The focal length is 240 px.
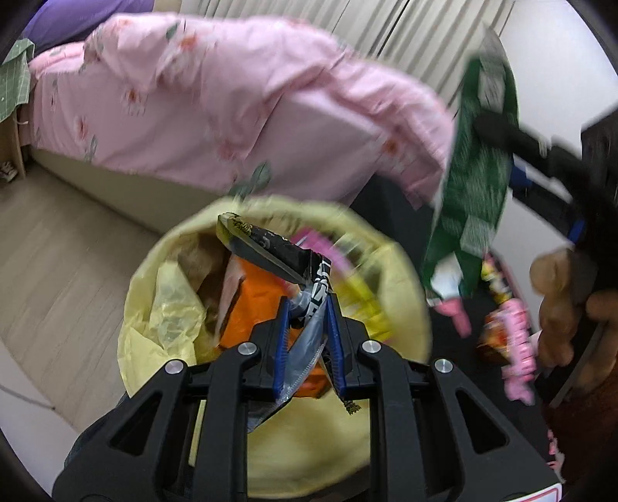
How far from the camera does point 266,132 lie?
41.7cm

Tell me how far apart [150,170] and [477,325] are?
2.458ft

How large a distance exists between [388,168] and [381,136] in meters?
0.066

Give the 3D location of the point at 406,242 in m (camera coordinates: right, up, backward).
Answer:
(0.119, 0.005, -0.265)

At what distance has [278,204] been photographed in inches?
8.52

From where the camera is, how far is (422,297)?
0.206 metres

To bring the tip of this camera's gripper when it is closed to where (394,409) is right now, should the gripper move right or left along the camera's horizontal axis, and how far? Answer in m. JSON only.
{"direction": "right", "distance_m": 0.024}

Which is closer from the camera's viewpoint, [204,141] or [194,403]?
[194,403]

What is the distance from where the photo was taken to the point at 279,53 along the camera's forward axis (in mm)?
326

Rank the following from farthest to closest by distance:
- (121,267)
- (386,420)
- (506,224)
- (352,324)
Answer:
(506,224) > (121,267) > (352,324) > (386,420)

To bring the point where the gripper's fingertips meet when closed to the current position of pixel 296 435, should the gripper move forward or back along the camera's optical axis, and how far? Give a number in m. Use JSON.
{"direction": "back", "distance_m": 0.027}

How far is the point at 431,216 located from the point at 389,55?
77.30 inches

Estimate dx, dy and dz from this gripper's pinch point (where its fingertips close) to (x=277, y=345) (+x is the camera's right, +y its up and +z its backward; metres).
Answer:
(-0.011, -0.003, 0.046)

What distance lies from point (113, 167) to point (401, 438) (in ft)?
2.691

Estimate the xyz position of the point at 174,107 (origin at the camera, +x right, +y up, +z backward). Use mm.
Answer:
(-285, 300, -391)

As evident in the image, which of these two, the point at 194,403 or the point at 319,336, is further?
the point at 319,336

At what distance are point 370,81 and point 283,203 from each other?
35.7 centimetres

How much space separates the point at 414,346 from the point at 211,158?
505mm

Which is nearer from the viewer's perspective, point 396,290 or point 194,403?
point 194,403

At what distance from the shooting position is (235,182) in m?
0.500

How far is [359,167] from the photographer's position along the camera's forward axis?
1.432 feet

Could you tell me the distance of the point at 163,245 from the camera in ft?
0.504

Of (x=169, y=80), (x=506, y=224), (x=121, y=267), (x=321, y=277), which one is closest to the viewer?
(x=321, y=277)

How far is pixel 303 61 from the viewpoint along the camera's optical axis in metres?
0.345

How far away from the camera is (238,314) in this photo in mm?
160

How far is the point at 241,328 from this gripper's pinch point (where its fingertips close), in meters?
0.057

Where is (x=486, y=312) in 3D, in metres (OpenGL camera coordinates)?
(0.259, -0.095, -0.257)
